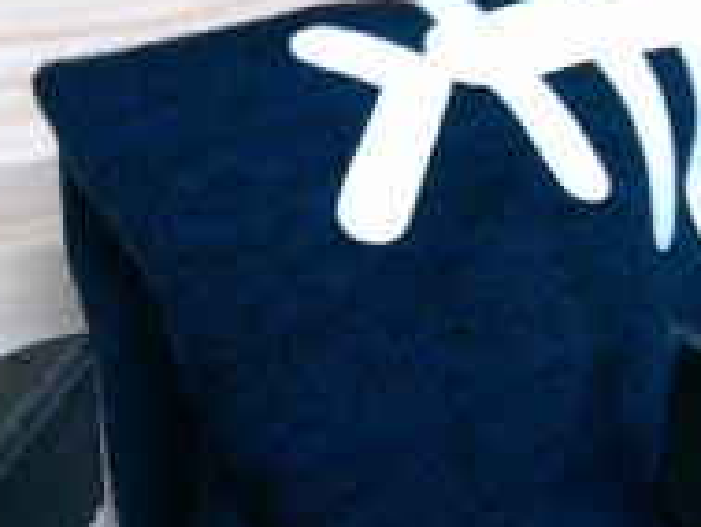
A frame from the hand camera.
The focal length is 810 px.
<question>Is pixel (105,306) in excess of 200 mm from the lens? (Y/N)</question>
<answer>N</answer>
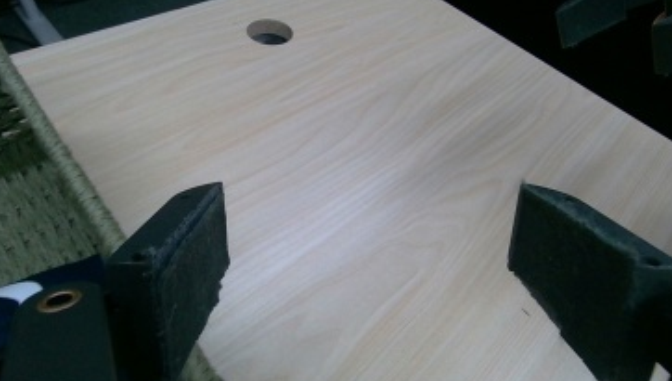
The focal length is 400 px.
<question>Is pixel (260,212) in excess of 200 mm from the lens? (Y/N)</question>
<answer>Y</answer>
